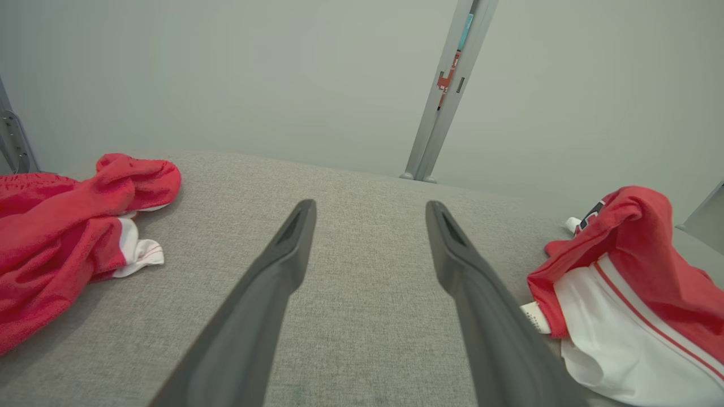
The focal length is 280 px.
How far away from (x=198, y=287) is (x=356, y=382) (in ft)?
0.422

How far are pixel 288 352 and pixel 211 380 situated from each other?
5.50 inches

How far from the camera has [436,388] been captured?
17.2cm

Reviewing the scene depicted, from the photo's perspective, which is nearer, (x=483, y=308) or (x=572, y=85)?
(x=483, y=308)

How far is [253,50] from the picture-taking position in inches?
22.79

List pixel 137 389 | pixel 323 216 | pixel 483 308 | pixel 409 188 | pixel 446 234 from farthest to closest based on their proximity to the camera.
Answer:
1. pixel 409 188
2. pixel 323 216
3. pixel 137 389
4. pixel 446 234
5. pixel 483 308

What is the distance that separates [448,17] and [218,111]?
1.797 ft

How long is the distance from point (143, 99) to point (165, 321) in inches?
25.74

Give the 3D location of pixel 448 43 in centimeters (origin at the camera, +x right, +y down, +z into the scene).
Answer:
(18.7, -32.5, 58.9)

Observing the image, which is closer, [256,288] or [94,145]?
[256,288]

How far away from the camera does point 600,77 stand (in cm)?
63.2

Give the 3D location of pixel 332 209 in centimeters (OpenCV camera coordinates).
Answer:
(-3.2, 1.6, 30.7)

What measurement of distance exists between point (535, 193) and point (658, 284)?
0.667 metres

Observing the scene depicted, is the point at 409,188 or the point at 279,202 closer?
the point at 279,202

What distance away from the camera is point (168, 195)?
0.250 metres

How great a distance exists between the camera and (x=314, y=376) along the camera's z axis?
6.50 inches

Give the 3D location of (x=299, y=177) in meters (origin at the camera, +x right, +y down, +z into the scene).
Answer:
(-0.081, -0.023, 0.362)

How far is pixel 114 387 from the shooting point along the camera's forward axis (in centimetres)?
14.0

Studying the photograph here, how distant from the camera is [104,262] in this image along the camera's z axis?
0.178m

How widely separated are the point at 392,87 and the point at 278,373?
598 millimetres

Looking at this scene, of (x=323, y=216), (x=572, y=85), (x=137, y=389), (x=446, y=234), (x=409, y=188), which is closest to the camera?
(x=446, y=234)

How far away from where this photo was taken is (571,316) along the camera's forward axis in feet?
0.688

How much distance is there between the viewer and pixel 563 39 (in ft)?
1.927
